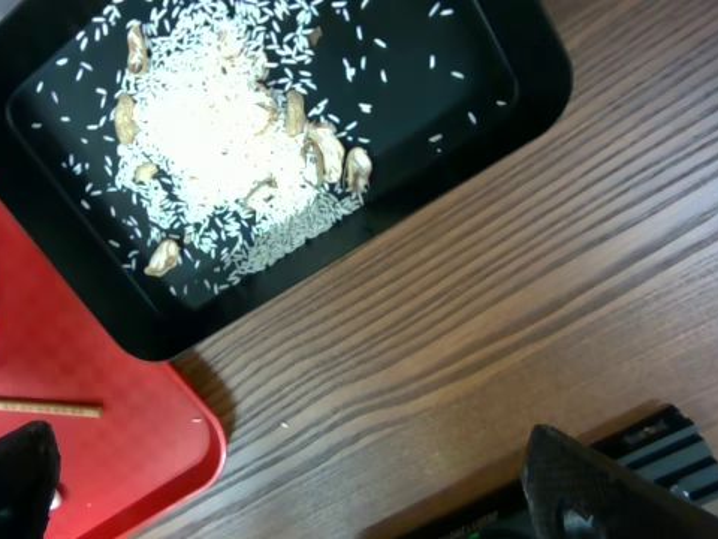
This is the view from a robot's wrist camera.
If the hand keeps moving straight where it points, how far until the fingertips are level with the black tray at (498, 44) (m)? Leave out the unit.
0.200
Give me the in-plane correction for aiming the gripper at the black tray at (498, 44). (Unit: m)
right 0.105; up 0.073
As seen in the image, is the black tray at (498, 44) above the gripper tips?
yes
